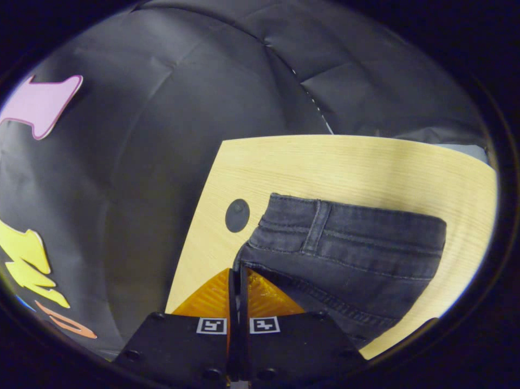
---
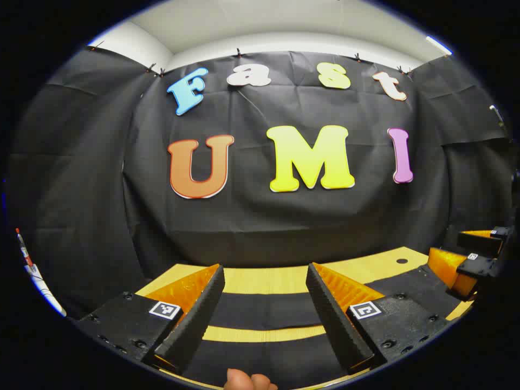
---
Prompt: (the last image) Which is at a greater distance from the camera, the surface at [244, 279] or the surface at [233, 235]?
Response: The surface at [233, 235].

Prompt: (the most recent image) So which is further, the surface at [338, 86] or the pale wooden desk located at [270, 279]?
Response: The surface at [338, 86].

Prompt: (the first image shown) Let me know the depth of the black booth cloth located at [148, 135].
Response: Approx. 11.2 inches.

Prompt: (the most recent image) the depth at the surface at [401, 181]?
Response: Approx. 22.8 inches.

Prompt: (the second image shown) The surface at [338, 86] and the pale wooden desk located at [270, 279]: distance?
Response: Approx. 39.9 inches.

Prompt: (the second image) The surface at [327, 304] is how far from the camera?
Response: Approx. 3.1 inches.

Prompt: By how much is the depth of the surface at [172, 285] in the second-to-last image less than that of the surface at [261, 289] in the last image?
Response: 3.1 inches.

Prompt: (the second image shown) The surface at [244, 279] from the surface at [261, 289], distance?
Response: Approx. 4.0 inches.

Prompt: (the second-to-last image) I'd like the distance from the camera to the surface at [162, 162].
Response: Approx. 12.5 inches.

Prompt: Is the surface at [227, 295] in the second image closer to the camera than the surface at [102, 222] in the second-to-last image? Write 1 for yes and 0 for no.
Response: 0

